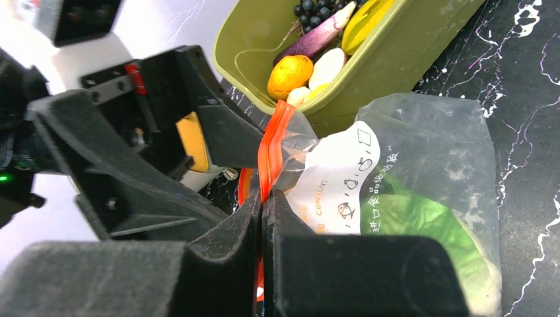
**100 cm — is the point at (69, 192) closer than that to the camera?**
Yes

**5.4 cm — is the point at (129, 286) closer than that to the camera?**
Yes

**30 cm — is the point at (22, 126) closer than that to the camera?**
Yes

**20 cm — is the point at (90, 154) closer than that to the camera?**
Yes

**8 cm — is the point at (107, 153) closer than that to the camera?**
No

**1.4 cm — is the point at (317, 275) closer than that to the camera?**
No

